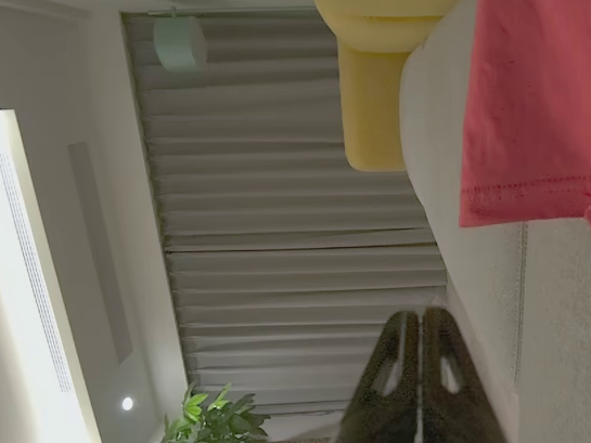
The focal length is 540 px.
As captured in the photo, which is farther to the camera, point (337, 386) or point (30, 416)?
point (337, 386)

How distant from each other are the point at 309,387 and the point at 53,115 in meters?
2.504

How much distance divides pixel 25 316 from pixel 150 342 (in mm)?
1078

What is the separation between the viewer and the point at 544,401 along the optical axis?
31.4cm

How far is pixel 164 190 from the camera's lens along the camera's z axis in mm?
4049

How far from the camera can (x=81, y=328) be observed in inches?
143.53

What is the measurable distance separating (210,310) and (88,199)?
3.637ft

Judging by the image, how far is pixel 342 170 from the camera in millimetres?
3812

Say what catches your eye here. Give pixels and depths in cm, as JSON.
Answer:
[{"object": "garment", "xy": [555, 68], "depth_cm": 18.4}]

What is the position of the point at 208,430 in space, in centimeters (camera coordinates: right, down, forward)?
(-55.1, 133.8, 347.7)

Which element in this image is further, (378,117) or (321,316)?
(321,316)

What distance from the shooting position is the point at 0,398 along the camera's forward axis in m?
3.140

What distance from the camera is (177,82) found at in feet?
12.707

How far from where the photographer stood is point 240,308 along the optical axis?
4.159 metres

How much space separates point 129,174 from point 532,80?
157.47 inches

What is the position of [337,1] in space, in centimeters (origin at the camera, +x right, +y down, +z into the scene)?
(10.6, -52.1, 134.3)

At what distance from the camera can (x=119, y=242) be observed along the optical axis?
4129 mm

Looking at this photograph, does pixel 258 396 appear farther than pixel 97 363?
Yes
